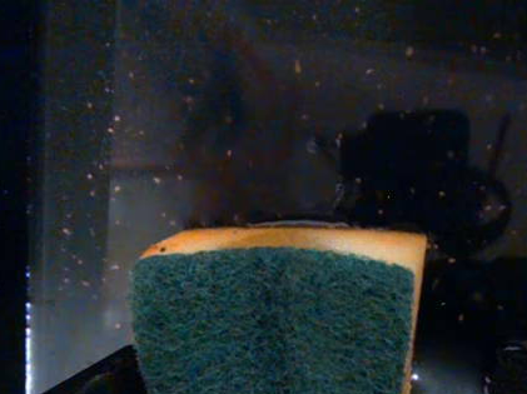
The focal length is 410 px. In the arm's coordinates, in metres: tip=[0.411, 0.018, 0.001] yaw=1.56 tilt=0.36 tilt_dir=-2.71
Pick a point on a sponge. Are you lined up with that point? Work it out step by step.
Sponge: pixel (272, 344)
Going straight down, the gripper lands at: (313, 369)
Error right in the picture ≈ -0.006 m
Error up in the picture ≈ 0.012 m
Picture right, in the arm's axes = (cos(yaw), sin(yaw)) = (cos(1.56), sin(1.56)) = (0.011, 1.000)
Picture up, in the arm's axes = (-sin(yaw), cos(yaw)) = (-1.000, 0.011)
Move = error right × picture right + error up × picture up = -0.006 × (0.011, 1.000) + 0.012 × (-1.000, 0.011) = (-0.012, -0.006) m
Target = tip + move = (0.411, 0.018) + (-0.012, -0.006) = (0.399, 0.012) m
Distance to move = √((-0.012)² + (-0.006)²) = 0.013 m
Lined up (within 0.02 m)? 0.013 < 0.02, so yes
